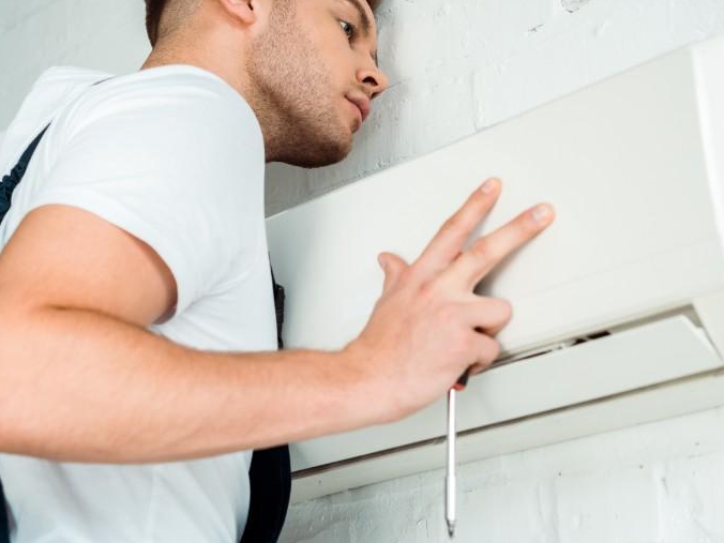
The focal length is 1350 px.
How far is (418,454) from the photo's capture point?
4.21 feet

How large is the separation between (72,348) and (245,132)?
293 millimetres

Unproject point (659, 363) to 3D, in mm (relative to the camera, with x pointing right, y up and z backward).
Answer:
(233, -72, -1057)

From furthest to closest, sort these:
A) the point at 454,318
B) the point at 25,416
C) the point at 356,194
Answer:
the point at 356,194
the point at 454,318
the point at 25,416

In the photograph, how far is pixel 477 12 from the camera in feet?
4.78

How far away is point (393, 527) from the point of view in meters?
1.39

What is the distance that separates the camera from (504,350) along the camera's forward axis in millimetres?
1083

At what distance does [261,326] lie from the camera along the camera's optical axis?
1140 mm

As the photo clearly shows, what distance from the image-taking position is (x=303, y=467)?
4.43 feet

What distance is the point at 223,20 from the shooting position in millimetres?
1425

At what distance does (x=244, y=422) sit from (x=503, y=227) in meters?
0.27

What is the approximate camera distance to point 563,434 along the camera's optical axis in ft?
4.01

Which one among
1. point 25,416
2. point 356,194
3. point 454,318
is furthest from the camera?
point 356,194

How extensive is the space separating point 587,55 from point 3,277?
0.68 m

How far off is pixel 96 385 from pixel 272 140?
0.59 meters

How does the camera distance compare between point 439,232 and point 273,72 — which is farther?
point 273,72

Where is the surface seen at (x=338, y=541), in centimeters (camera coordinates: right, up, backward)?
(-2, -29, -144)

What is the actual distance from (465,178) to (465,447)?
274 millimetres

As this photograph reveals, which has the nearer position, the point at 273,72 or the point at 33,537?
the point at 33,537

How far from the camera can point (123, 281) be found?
91cm

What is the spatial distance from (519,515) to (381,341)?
338 mm

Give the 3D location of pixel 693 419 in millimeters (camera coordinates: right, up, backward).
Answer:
(288, -128, -1173)

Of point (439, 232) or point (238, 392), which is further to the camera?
point (439, 232)
